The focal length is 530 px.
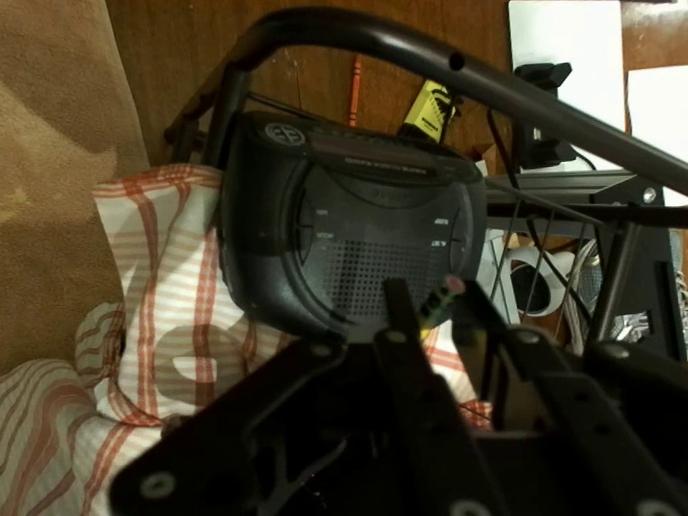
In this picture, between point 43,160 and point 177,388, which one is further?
point 43,160

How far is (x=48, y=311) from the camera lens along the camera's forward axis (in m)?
0.51

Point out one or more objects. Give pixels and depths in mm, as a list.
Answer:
- black clock radio (368, 207): 236 mm

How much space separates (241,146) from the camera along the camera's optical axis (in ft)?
0.76

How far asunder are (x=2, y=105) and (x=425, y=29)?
1.569 feet

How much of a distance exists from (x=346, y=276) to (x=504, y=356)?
4.60 inches

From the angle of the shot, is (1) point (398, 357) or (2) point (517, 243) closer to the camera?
(1) point (398, 357)

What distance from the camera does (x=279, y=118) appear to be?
248 millimetres

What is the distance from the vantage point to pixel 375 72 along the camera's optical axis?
25.05 inches

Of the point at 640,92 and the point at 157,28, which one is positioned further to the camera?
the point at 640,92

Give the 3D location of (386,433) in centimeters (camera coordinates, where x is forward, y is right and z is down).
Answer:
(10.4, 0.8, 3.5)

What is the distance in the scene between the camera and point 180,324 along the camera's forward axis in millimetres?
251

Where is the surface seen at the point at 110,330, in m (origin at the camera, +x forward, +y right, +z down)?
(0.415, -0.186, 0.058)

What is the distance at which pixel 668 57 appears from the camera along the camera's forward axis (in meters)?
0.85

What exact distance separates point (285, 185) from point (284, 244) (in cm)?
2.5

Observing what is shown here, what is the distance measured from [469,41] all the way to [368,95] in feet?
0.56

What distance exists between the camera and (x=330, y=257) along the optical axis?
232mm

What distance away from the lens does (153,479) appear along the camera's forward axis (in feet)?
0.27
